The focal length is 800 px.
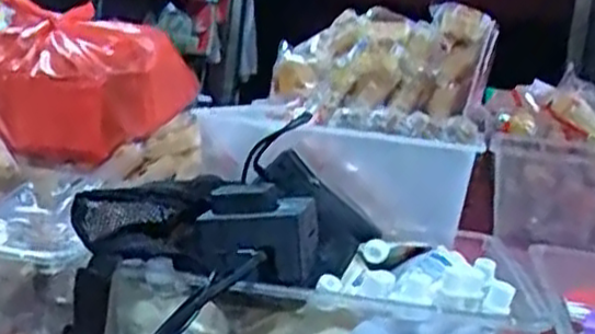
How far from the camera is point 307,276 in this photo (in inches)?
20.92

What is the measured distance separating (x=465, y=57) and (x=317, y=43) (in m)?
0.225

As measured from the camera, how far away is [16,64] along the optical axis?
0.835m

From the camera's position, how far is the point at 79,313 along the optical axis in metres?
0.505

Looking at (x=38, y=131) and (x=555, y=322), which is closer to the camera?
(x=555, y=322)

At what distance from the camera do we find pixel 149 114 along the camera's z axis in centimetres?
88.4

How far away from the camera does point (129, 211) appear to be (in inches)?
21.17

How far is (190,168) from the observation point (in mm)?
860

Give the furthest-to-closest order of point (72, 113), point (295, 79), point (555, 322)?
point (295, 79), point (72, 113), point (555, 322)

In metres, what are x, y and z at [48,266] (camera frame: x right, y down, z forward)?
(-0.160, 0.064, 0.520)

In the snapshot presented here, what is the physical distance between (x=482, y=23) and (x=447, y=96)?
0.395 ft

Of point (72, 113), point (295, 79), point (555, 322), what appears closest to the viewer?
point (555, 322)

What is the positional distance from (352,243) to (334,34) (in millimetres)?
611

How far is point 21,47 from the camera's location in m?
0.853

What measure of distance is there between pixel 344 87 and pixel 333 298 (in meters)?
0.649

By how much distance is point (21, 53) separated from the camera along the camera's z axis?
84.2cm

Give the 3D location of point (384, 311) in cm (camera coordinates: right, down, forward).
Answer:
(5.5, 9.1, 50.4)

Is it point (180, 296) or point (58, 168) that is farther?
point (58, 168)

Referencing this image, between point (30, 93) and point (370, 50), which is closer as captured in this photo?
point (30, 93)

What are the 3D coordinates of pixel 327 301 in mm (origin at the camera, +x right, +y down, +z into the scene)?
(19, 86, 508)

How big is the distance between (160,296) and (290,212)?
0.108 meters

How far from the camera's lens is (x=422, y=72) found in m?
1.127

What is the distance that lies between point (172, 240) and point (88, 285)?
0.192 ft
